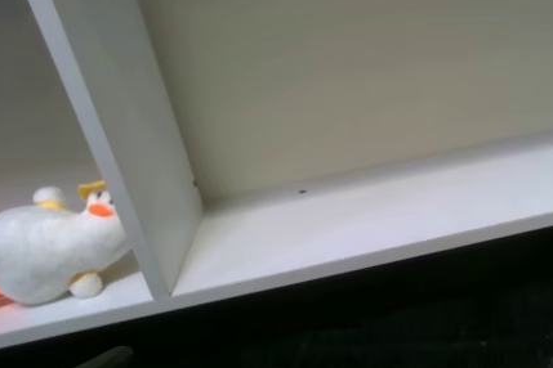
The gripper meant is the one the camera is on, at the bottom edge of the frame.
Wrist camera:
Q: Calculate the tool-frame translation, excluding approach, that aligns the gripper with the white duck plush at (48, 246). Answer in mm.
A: left: 220 millimetres; down: 83 millimetres
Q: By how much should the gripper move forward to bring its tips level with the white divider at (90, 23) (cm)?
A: 22.5 centimetres
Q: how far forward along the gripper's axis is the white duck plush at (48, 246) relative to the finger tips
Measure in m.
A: 0.188 metres
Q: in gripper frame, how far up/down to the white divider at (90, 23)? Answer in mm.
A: up: 63 millimetres
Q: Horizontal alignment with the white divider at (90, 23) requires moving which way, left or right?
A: left
